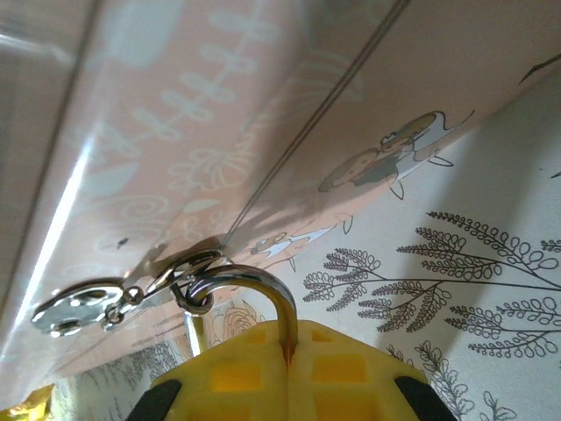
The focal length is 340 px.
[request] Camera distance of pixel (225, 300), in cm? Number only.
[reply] 15.2
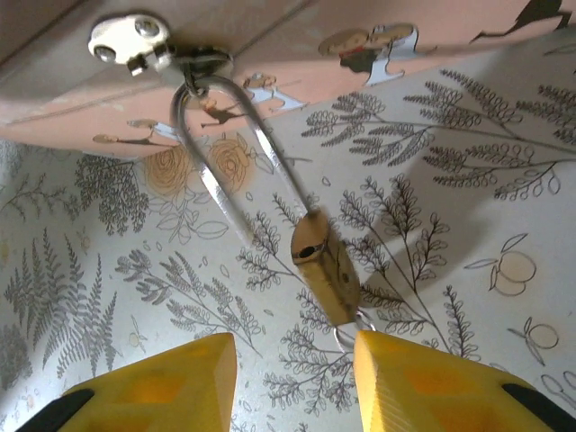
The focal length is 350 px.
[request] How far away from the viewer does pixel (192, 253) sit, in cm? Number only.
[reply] 17.5
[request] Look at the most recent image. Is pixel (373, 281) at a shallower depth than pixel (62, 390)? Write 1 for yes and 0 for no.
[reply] 1
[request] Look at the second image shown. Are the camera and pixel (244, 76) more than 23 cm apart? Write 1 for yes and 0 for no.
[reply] 0
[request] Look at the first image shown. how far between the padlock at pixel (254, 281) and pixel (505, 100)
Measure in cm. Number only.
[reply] 6.9
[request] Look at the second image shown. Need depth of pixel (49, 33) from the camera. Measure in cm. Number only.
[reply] 8.0
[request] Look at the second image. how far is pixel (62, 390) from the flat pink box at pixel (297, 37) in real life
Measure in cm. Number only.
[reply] 27.3
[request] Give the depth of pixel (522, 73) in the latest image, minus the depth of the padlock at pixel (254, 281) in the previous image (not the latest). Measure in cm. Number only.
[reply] 2.6
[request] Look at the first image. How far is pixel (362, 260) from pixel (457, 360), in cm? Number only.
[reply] 3.6
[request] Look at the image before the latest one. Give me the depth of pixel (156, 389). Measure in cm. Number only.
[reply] 6.1
